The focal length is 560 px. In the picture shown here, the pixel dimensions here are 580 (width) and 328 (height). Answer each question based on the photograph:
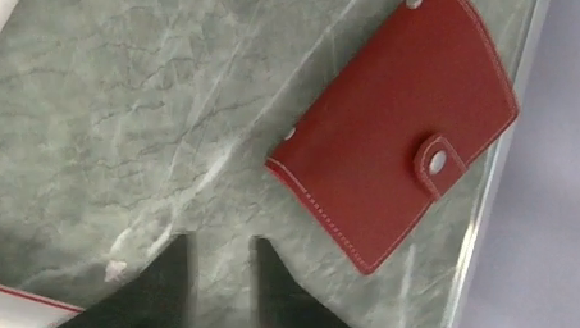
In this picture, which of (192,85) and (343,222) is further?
(343,222)

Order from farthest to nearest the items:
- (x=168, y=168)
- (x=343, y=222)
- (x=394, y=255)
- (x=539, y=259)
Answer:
(x=539, y=259)
(x=394, y=255)
(x=343, y=222)
(x=168, y=168)

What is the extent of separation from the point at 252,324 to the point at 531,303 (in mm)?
189

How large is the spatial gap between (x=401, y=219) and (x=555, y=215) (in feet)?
0.451

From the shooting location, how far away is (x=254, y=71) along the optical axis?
0.213 meters

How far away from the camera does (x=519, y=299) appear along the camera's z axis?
0.355 metres

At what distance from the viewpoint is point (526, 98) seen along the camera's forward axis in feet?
1.090

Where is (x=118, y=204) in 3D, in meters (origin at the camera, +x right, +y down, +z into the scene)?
(-0.063, 0.015, 0.200)

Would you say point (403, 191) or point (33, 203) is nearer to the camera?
point (33, 203)

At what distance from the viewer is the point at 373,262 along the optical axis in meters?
0.244

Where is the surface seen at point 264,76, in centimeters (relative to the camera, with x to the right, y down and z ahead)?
(-1.0, -3.4, 21.6)

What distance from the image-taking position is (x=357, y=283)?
0.282m

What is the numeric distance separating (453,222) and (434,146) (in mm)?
79

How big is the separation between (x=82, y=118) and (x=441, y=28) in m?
0.147

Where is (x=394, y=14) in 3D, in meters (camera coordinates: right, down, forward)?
(0.042, -0.061, 0.232)

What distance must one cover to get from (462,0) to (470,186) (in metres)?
0.107

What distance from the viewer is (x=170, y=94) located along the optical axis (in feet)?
0.648

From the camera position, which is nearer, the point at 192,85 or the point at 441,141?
the point at 192,85

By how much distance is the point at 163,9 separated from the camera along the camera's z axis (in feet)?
0.613

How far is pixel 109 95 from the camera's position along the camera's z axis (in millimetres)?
186

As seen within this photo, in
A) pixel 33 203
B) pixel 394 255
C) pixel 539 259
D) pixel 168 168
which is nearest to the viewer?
pixel 33 203

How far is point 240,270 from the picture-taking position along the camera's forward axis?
0.240 m

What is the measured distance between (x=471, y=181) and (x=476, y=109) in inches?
2.57
